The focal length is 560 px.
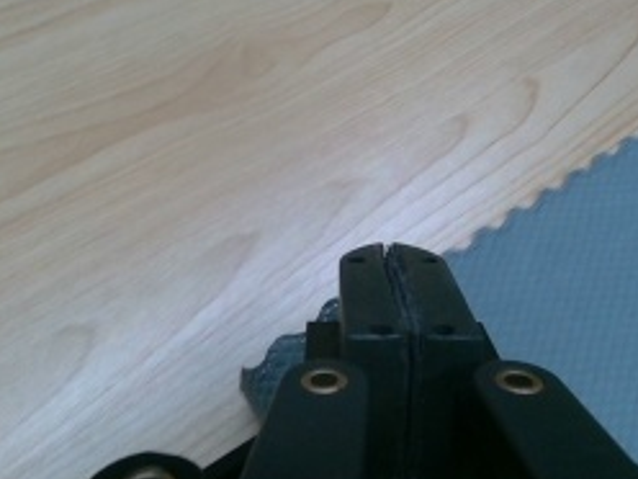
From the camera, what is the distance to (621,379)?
0.487ft

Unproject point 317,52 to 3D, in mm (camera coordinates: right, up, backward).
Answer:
(0, 66, -200)

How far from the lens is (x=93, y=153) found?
17.4cm

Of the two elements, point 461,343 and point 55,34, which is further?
point 55,34

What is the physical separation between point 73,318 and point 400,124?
0.380 ft

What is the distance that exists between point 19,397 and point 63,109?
92mm

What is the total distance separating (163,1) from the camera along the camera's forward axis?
0.681 feet

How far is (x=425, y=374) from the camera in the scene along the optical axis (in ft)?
0.264

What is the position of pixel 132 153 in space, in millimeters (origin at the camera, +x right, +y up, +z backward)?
(-58, 26, -175)

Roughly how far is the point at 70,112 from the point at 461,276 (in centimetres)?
13.2

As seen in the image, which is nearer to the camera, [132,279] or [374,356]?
[374,356]

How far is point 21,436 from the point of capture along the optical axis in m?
0.134

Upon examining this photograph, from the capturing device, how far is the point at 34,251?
0.515 ft

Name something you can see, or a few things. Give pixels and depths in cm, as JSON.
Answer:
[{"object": "worktop", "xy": [106, 145], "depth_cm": 17.6}]

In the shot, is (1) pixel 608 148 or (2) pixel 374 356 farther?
(1) pixel 608 148

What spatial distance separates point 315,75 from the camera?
19.5 cm

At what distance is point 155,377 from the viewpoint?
0.467ft

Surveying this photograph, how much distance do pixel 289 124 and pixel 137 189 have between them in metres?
0.052
